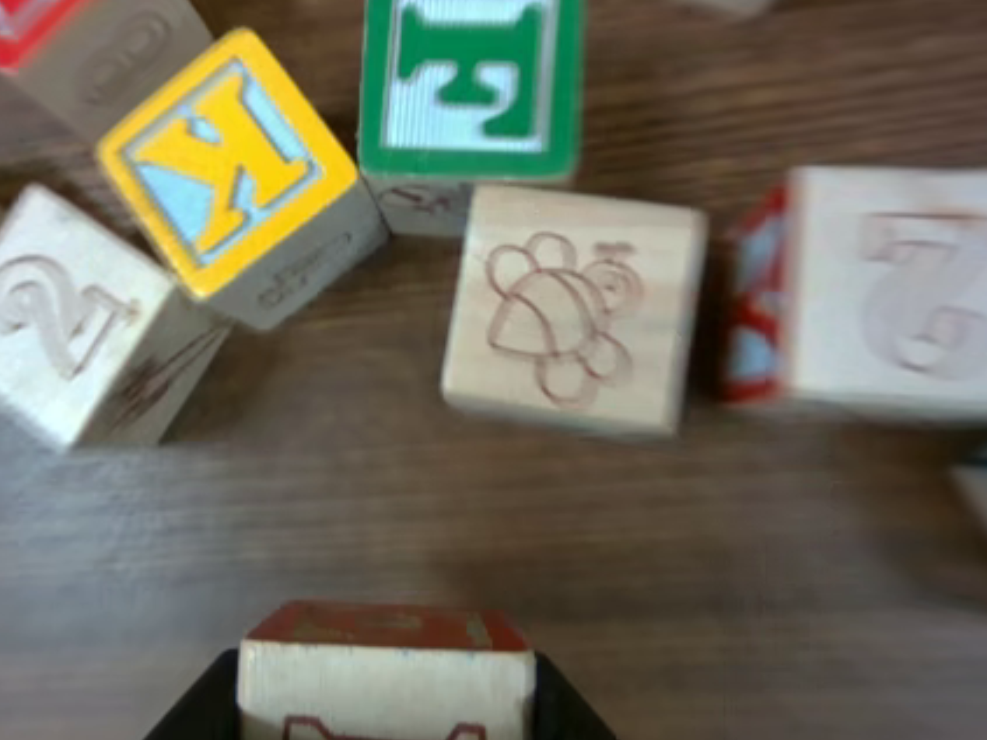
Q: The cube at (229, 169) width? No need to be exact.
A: 30 mm
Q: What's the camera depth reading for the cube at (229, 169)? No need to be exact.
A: 110 mm
